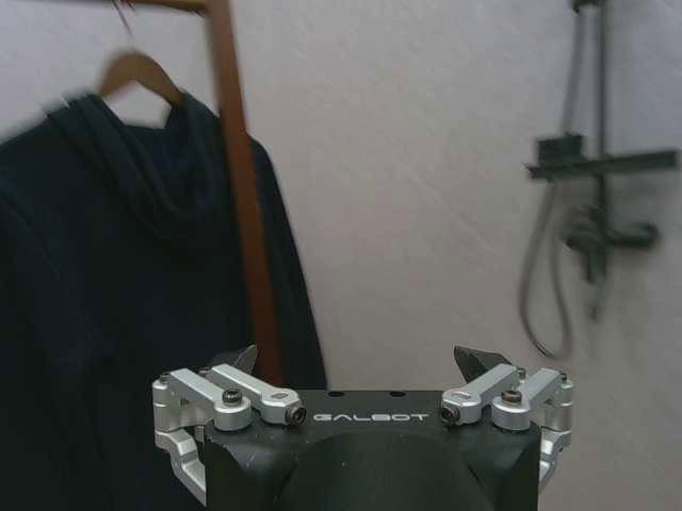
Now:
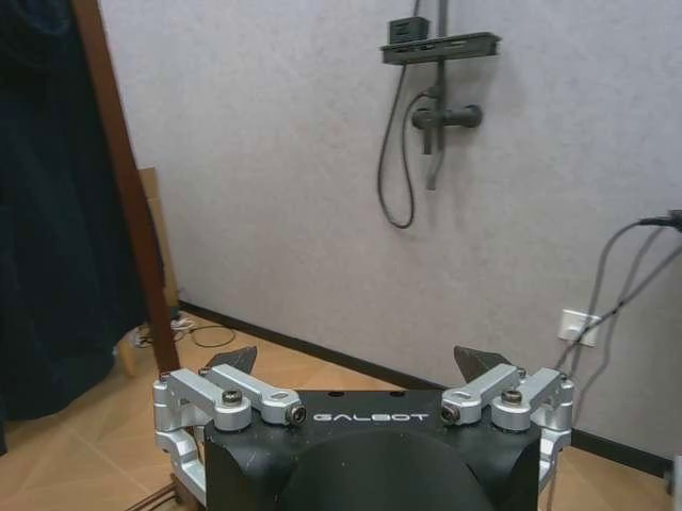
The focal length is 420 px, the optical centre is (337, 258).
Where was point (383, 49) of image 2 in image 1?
[529, 167]
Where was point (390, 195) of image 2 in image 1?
[536, 318]
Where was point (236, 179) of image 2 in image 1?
[358, 285]
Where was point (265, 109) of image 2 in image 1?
[393, 219]
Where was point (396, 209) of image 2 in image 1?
[544, 334]
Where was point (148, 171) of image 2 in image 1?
hidden
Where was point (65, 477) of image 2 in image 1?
out of view
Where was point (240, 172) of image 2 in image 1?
[362, 279]
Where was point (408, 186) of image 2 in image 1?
[561, 311]
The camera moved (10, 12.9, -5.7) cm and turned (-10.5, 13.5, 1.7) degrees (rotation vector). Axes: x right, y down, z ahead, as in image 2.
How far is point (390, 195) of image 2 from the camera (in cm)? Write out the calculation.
In image 1: (536, 318)
Lens distortion: small
Corrected for the turn = (536, 318) rotated by (10.5, -13.5, -1.7) degrees = (424, 235)
Disparity in y = 235 − 195 = 40 px
Pixels from centre = 235 − 258 = -23 px
Depth = (focal length × move down − pixels from centre × move ahead) / disparity = (420 × 12.9 − (-23) × (-5.7)) / 40 = (5418 − 131.1) / 40 = 5286.9 / 40 = 132.2 cm
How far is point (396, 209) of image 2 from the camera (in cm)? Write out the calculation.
In image 1: (544, 334)
Lens distortion: small
Corrected for the turn = (544, 334) rotated by (10.5, -13.5, -1.7) degrees = (431, 249)
Disparity in y = 249 − 209 = 40 px
Pixels from centre = 249 − 258 = -9 px
Depth = (focal length × move down − pixels from centre × move ahead) / disparity = (420 × 12.9 − (-9) × (-5.7)) / 40 = (5418 − 51.3) / 40 = 5366.7 / 40 = 134.2 cm
